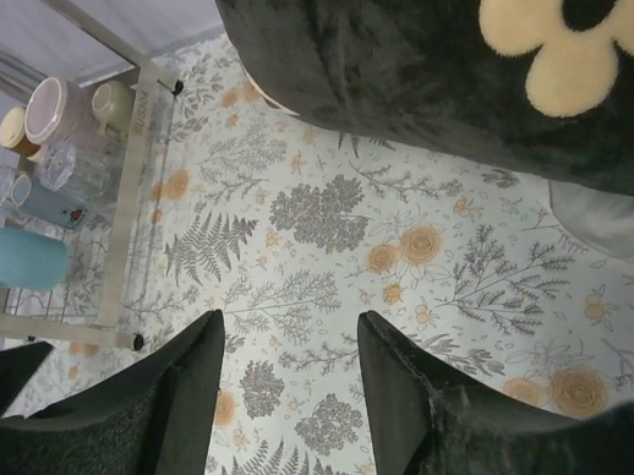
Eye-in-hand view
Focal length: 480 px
What's the camera's distance to the spot at pixel (21, 89)?

Looks like 881 mm.

closer to camera: the spot at pixel (486, 304) or the spot at pixel (181, 41)?

the spot at pixel (486, 304)

Can you tell me whether the spot at pixel (546, 403) or the spot at pixel (167, 96) is closer to the camera?

The spot at pixel (546, 403), it seems.

